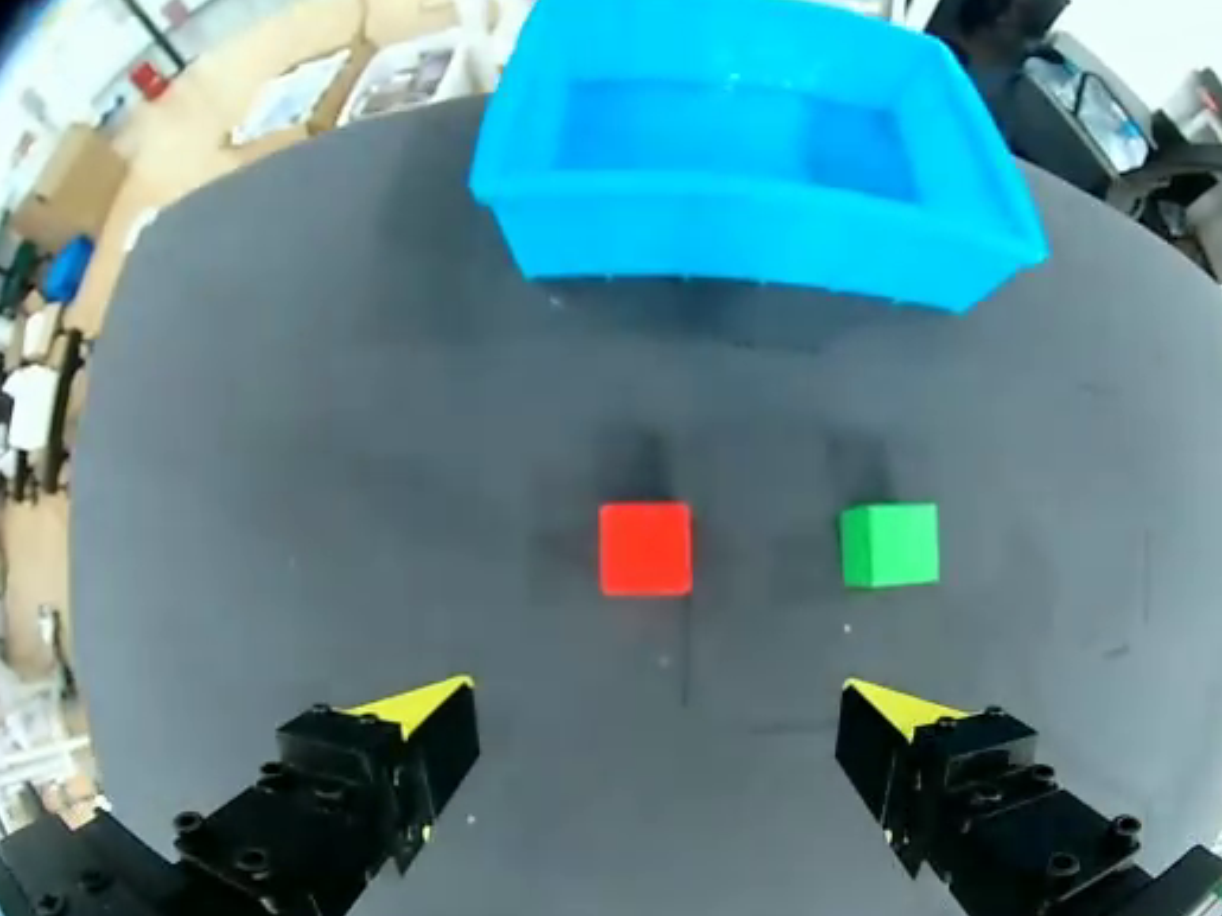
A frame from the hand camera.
**Depth reading at the red cube at <644, 537>?**
Roughly 16.8 cm.

**Across, is the red cube at <644, 537> bigger than 7 cm?**
no

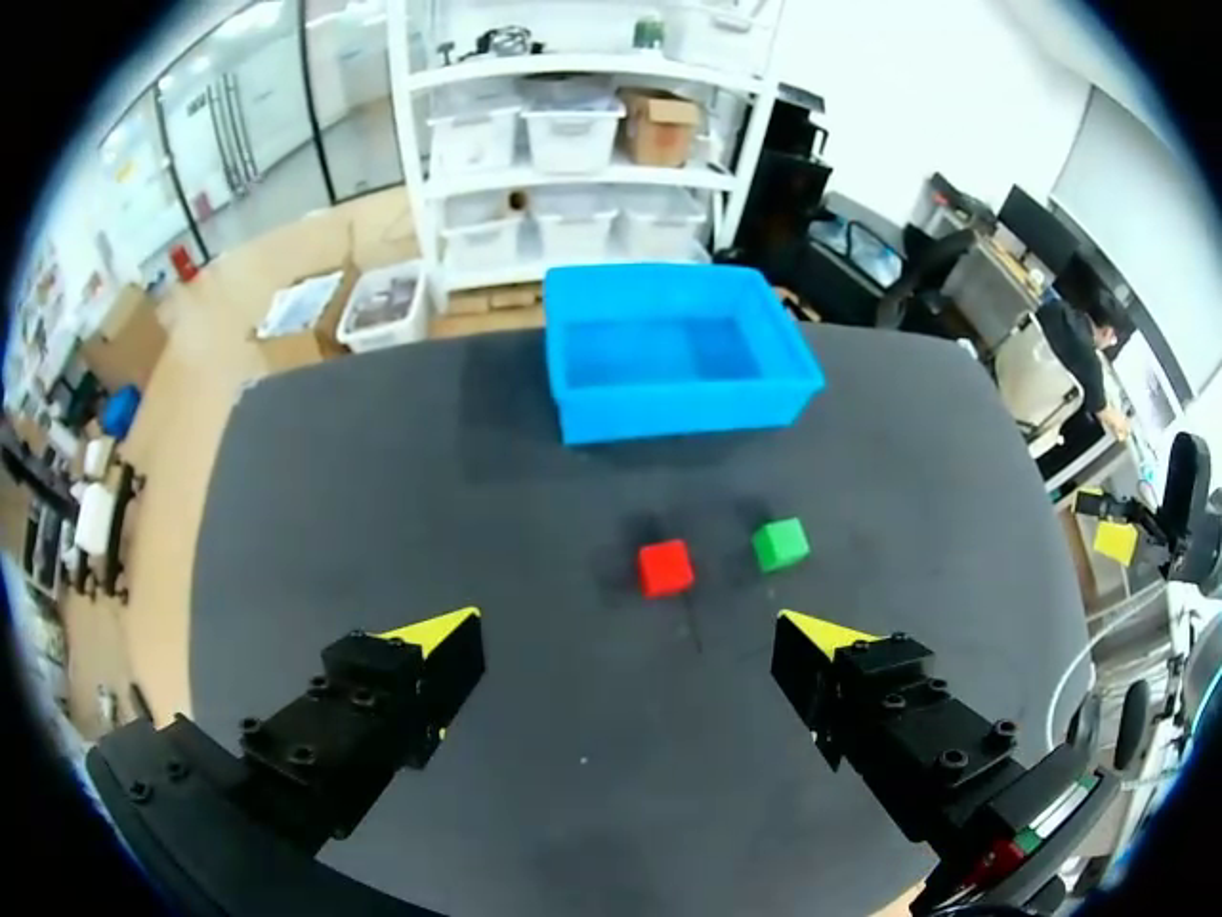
**Depth reading at the green cube at <778, 543>?**
Roughly 28.4 cm.

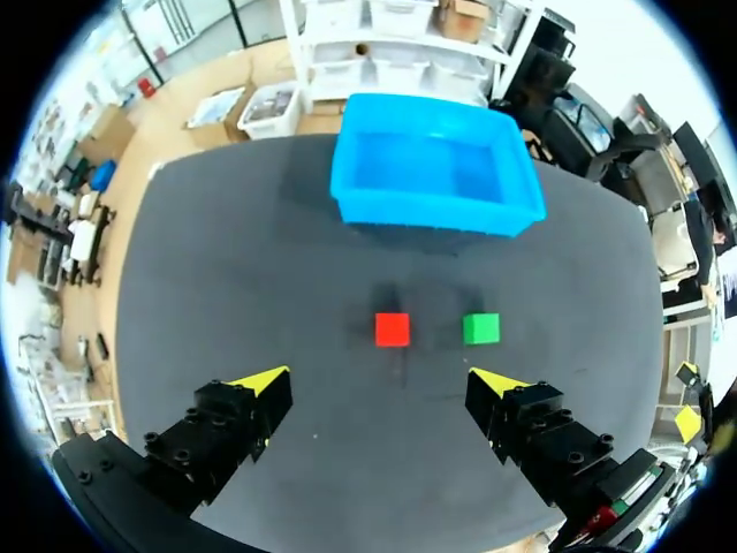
**Depth reading at the green cube at <479, 325>?**
Roughly 22.9 cm.

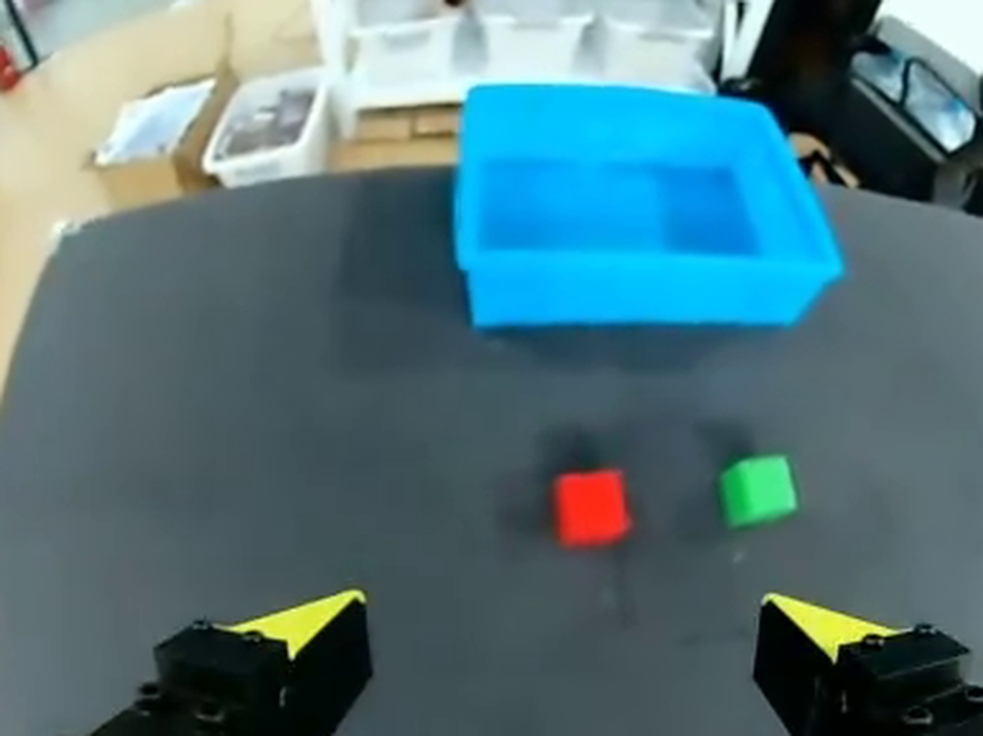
**Depth reading at the red cube at <594, 513>?**
Roughly 25.9 cm.

